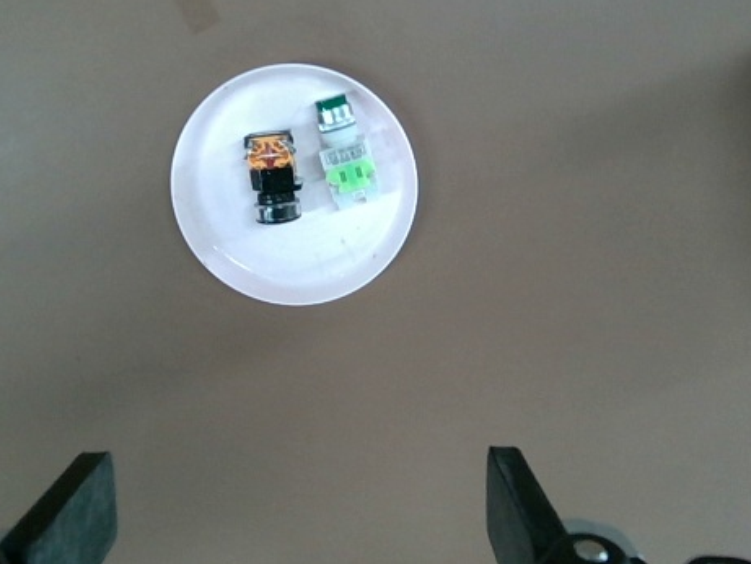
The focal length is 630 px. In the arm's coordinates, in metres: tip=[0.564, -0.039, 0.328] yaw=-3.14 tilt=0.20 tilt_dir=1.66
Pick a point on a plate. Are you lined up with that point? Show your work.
Plate: at (318, 258)
Where the gripper would land: (321, 183)
Offset right in the image ~ -0.004 m
Offset up in the image ~ -0.060 m
Image right, in the arm's axes = (cos(yaw), sin(yaw)) = (cos(-3.14), sin(-3.14)) = (-1.000, -0.002)
Image up, in the arm's axes = (-sin(yaw), cos(yaw)) = (0.002, -1.000)
Move = offset right * image right + offset up * image up = -0.004 * (-1.000, -0.002) + (-0.060) * (0.002, -1.000) = (0.004, 0.060) m
Target = tip + move = (0.564, -0.039) + (0.004, 0.060) = (0.568, 0.021) m
Length of the move = sqrt(0.004**2 + 0.060**2) = 0.060 m
Lined up (within 0.02 m)? 0.060 >= 0.02, so no
